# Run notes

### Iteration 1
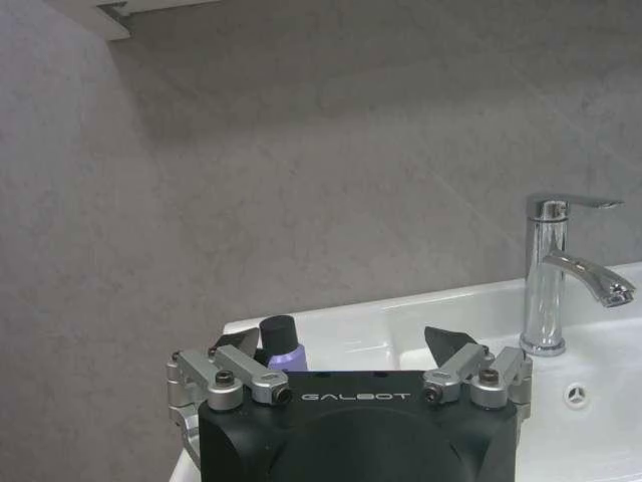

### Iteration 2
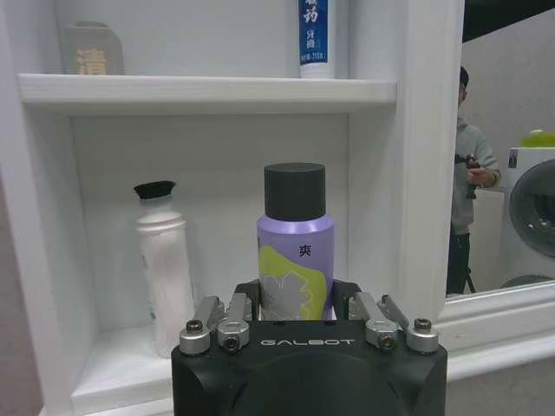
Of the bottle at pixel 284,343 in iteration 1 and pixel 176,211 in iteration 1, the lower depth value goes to the bottle at pixel 284,343 in iteration 1.
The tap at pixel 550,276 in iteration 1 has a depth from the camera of 45 cm.

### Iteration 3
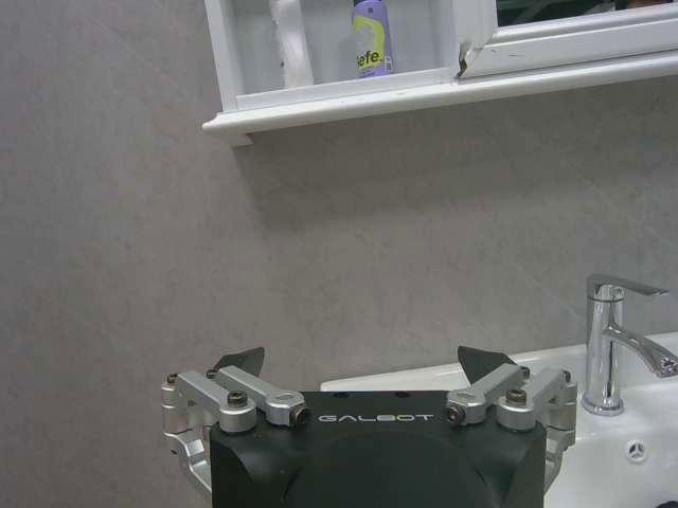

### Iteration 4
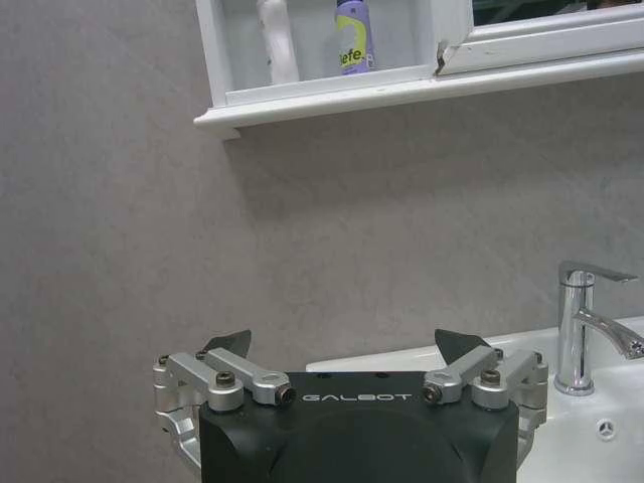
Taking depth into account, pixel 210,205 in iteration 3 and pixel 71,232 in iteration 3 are 21 cm apart.
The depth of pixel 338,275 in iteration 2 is 39 cm.
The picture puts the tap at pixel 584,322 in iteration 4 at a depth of 54 cm.
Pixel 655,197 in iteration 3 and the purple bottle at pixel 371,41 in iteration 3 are 47 cm apart.
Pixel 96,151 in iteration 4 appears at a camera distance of 59 cm.
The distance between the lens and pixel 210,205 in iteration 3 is 60 cm.
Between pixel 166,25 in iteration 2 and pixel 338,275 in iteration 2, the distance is 30 cm.
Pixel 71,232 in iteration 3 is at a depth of 60 cm.
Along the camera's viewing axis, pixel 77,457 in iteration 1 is 58 cm out.
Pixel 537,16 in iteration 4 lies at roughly 49 cm from the camera.
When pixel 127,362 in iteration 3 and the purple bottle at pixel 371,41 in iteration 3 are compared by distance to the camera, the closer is the purple bottle at pixel 371,41 in iteration 3.
